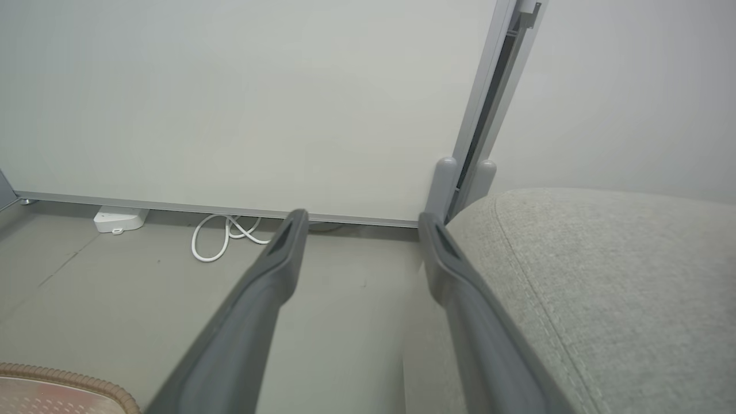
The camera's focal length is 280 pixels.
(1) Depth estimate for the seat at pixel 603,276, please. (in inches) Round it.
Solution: 6 in
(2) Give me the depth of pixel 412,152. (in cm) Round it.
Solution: 54 cm
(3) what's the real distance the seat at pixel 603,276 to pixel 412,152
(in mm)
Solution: 402 mm
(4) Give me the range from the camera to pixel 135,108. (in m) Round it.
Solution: 0.48 m
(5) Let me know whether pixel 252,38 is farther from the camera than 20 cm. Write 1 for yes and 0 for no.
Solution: 1
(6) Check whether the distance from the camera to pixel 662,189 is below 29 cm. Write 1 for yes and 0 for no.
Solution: 0
